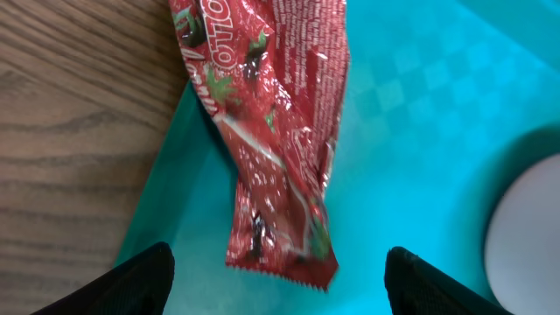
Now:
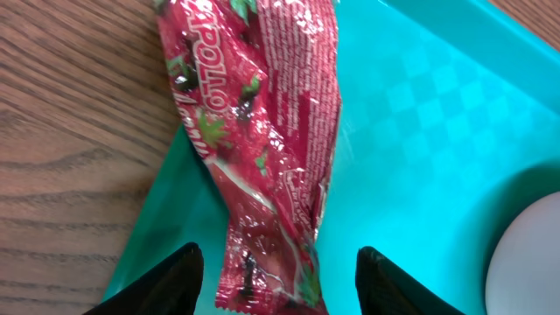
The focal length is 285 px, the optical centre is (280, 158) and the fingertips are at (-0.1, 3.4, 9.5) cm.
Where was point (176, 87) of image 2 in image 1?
[183, 41]
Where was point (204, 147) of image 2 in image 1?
[212, 104]
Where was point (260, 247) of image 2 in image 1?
[269, 205]
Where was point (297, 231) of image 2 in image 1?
[306, 186]
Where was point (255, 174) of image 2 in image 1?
[264, 131]
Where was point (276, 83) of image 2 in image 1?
[284, 39]
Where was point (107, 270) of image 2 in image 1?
[119, 233]
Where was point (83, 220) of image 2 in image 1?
[94, 183]
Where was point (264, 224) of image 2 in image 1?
[273, 182]
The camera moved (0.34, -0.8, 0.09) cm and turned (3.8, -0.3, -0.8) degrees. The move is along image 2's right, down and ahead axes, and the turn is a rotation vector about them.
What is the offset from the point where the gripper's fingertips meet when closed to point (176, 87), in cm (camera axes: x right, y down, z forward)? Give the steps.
In image 1: (183, 41)
Lens distortion: small
Without the rotation = (183, 41) rotated by (-3.8, 0.3, 0.8) degrees = (188, 61)
Parallax in y = 61 - 87 = -26 px
Pixels from centre = 61 - 158 = -97 px
Depth = (focal length * move down - pixels from centre * move ahead) / parallax = (285 * (-0.8) - (-97) * 0.09) / (-26) = (-228 - (-8.73)) / (-26) = -219.27 / (-26) = 8.4 cm
Right of the camera = (x - centre x) * depth / focal length = (176 - 280) * 8.4 / 285 = -3.1 cm
Down from the camera = (y - centre y) * depth / focal length = (87 - 158) * 8.4 / 285 = -2.1 cm
Offset = (right, down, depth) - fingertips = (-3.1, -2.1, 8.4) - (-0.1, 3.4, 9.5) = (-3.0, -5.5, -1.1) cm
Between the fingers? no
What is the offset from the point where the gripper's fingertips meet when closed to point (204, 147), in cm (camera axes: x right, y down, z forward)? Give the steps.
In image 1: (212, 104)
Lens distortion: small
Without the rotation = (212, 104) rotated by (-3.8, 0.3, 0.8) degrees = (215, 123)
Parallax in y = 123 - 147 = -24 px
Pixels from centre = 123 - 158 = -35 px
Depth = (focal length * move down - pixels from centre * move ahead) / parallax = (285 * (-0.8) - (-35) * 0.09) / (-24) = (-228 - (-3.15)) / (-24) = -224.85 / (-24) = 9.4 cm
Right of the camera = (x - centre x) * depth / focal length = (204 - 280) * 9.4 / 285 = -2.5 cm
Down from the camera = (y - centre y) * depth / focal length = (147 - 158) * 9.4 / 285 = -0.4 cm
Offset = (right, down, depth) - fingertips = (-2.5, -0.4, 9.4) - (-0.1, 3.4, 9.5) = (-2.4, -3.8, -0.1) cm
Between the fingers? no
